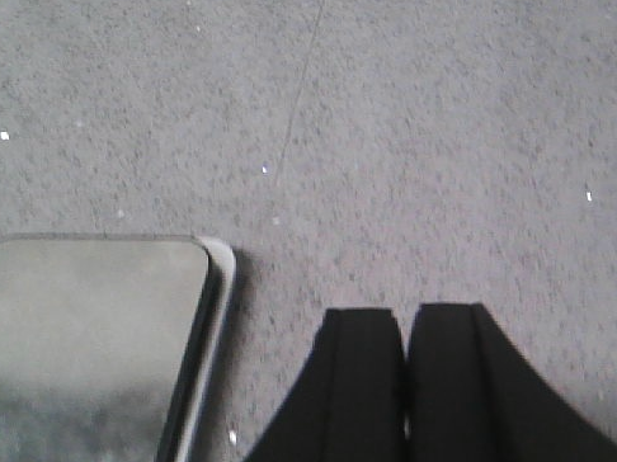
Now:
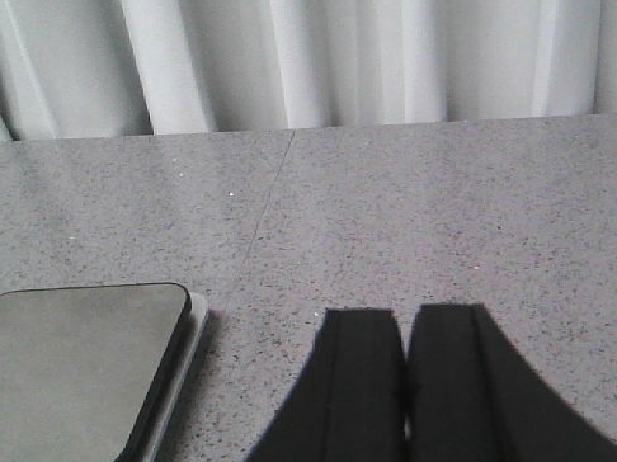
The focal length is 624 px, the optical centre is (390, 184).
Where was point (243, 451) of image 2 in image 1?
hidden
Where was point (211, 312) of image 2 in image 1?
[241, 253]
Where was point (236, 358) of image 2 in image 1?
[271, 321]
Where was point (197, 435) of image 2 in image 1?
[232, 427]
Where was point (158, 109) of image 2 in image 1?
out of view
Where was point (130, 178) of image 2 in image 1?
[138, 30]
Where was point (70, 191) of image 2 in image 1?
[71, 47]
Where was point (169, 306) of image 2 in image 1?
[188, 276]
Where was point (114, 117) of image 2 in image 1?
out of view
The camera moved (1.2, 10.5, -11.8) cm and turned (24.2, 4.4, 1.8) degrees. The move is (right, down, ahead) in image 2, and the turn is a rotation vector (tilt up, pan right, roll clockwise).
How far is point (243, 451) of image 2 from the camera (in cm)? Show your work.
Same point in image 1: hidden, so can't triangulate
Estimated depth ≈ 34.0 cm
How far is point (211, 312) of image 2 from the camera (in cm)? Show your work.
Same point in image 1: (241, 253)
Lens distortion: small
With the camera's turn undone = (241, 253) rotated by (-24.2, -4.4, -1.8) degrees = (168, 564)
Shift in y = 564 − 312 = 252 px
Pixels from centre = 564 − 184 = 380 px
Depth = (focal length × move down − pixels from centre × move ahead) / shift = (624 × 10.5 − 380 × (-11.8)) / 252 = (6552 − (-4484)) / 252 = 11036 / 252 = 43.8 cm
